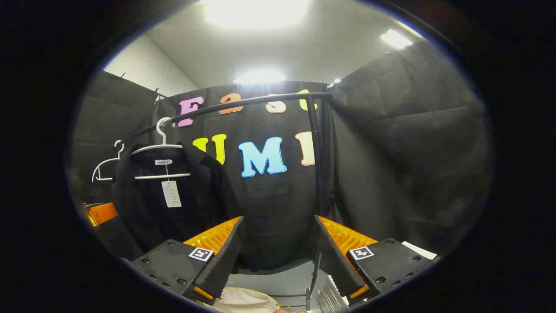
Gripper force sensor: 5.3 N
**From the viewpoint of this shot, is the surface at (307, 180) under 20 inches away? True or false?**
false

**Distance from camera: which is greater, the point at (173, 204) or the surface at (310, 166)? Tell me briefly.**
the surface at (310, 166)

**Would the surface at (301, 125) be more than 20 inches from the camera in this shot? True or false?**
true

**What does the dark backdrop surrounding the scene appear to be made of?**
It appears to be made of fabric.

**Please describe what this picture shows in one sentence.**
A wide-angle view from above a two-fingered gripper shows white hangers on a dark rail in front of black curtains, which are decorated with colorful letters reading "Fast UMI".

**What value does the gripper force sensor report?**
5.3 N

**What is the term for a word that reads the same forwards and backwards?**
Such a word is called a palindrome.

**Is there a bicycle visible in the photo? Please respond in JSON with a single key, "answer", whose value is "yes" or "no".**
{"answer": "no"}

